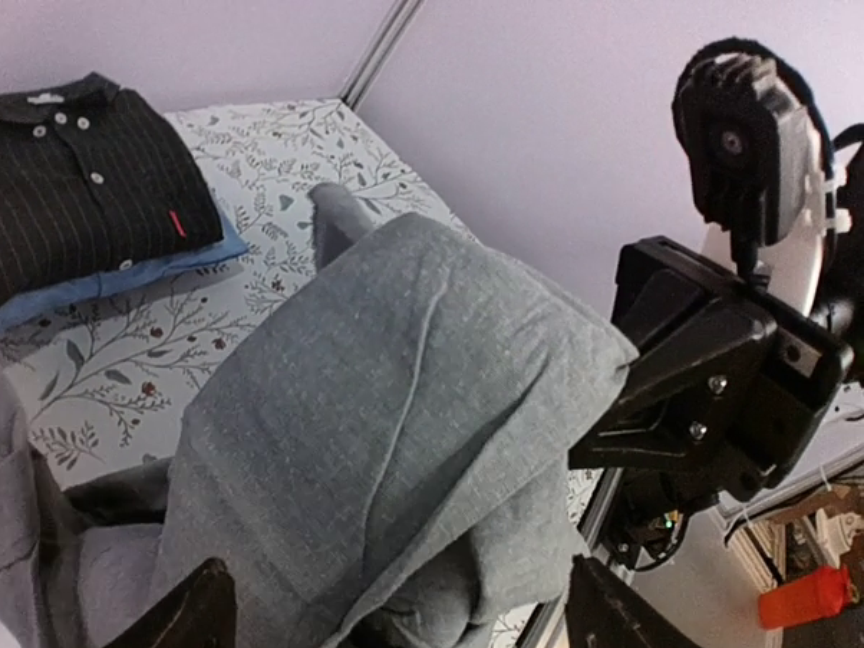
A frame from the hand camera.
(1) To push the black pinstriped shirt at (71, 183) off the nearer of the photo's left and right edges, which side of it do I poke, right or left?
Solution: right
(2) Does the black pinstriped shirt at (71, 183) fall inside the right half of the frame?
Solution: no
